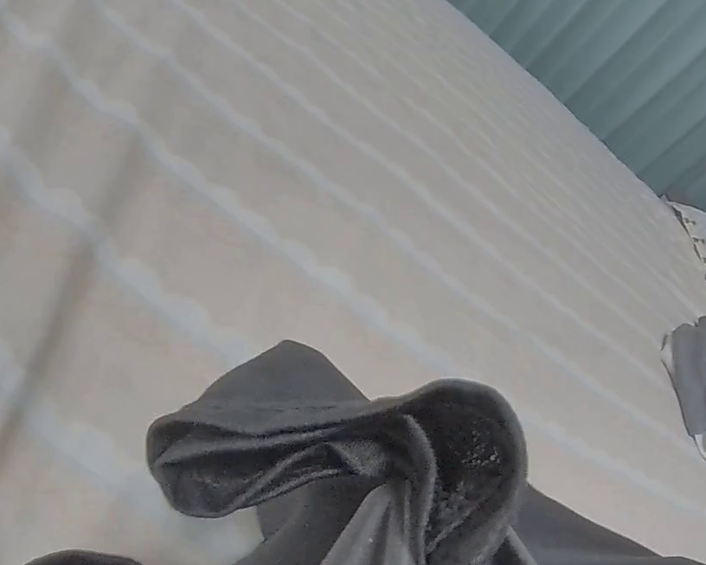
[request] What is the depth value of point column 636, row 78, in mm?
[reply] 1273 millimetres
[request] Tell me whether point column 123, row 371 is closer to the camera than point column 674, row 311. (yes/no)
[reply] Yes
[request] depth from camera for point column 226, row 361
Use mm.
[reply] 211 millimetres
